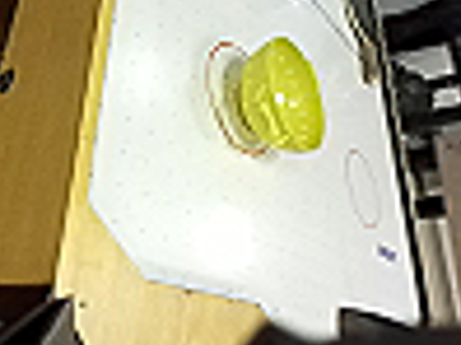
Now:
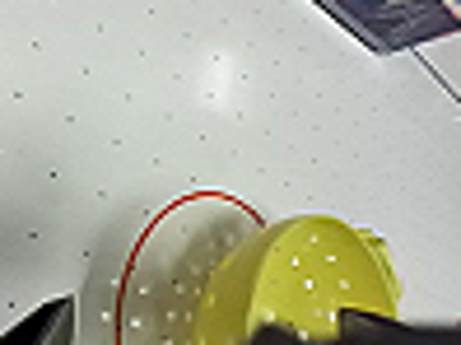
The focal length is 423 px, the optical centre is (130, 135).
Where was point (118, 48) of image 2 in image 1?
out of view
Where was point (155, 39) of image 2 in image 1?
out of view
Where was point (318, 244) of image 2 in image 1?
[283, 62]
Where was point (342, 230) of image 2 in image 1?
[294, 50]
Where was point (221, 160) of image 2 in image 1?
[233, 31]
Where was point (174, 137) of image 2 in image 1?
[215, 15]
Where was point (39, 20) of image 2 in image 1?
out of view
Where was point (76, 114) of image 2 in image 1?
out of view
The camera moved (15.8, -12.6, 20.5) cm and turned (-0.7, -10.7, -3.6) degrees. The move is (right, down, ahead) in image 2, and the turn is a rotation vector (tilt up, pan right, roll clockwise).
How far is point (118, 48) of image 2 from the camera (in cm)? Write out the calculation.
In image 1: out of view, so can't triangulate
Estimated depth ≈ 20.7 cm
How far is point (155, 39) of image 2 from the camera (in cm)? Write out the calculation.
In image 1: out of view, so can't triangulate
Estimated depth ≈ 22.3 cm
